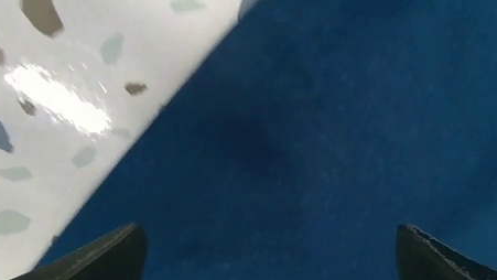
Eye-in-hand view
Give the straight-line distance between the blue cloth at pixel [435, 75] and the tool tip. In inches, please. 4.7 in
